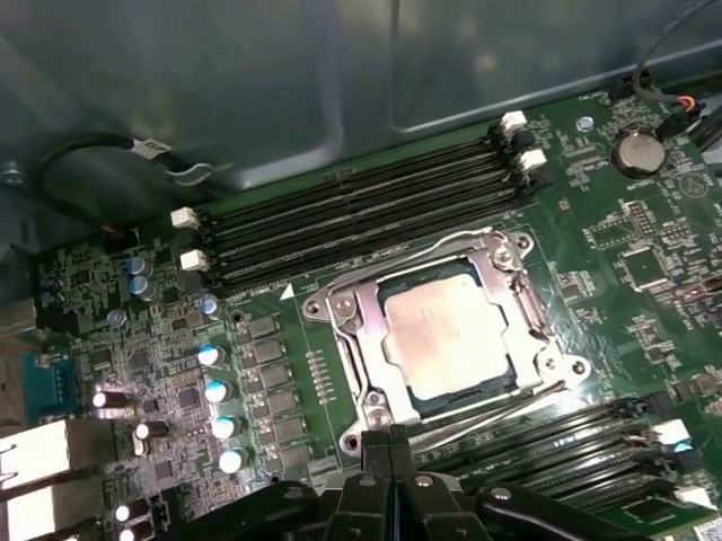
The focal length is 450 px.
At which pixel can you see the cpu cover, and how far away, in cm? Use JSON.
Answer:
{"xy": [350, 327], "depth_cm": 18.2}

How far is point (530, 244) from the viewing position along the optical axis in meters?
0.19

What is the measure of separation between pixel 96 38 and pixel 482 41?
12.8cm

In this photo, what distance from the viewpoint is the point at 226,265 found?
0.19m

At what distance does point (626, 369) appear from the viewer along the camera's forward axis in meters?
0.18

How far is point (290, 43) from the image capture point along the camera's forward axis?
142 mm

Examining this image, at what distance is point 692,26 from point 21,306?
302 millimetres

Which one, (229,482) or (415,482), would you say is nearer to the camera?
(415,482)

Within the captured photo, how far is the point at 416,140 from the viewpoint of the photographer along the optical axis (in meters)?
0.21

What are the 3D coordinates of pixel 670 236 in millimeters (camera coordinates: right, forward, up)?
(136, 193, 17)

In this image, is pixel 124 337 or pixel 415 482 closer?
pixel 415 482

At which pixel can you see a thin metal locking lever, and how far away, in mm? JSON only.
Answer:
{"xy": [461, 426], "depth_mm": 171}

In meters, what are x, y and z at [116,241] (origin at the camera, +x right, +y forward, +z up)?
(-0.109, 0.200, 0.015)

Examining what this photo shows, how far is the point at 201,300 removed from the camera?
7.40 inches

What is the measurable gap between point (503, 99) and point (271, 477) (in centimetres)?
19.0

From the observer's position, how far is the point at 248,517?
0.09 metres

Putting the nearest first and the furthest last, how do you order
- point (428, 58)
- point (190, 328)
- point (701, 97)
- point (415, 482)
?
point (415, 482) < point (428, 58) < point (190, 328) < point (701, 97)

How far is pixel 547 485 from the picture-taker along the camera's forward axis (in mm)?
160

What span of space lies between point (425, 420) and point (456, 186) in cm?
10.2
